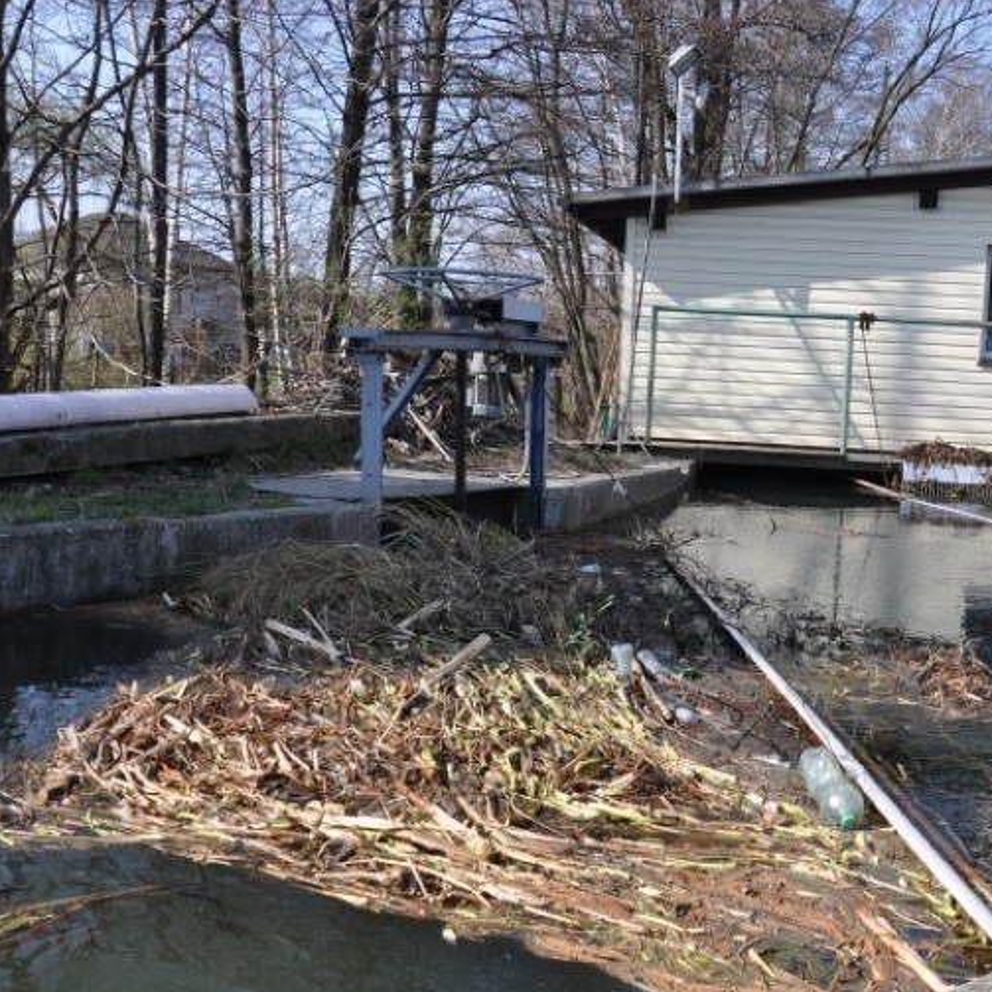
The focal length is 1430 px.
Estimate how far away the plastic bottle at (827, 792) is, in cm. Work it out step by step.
Endpoints: (802, 751), (859, 826)
Physical size: about 28.8 cm
Size in pixels = sqrt((859 - 802)^2 + (826 - 751)^2) = 94 px
Distance = focal length * physical size / size in pixels = 1430 * 28.8 / 94 = 438.1 cm
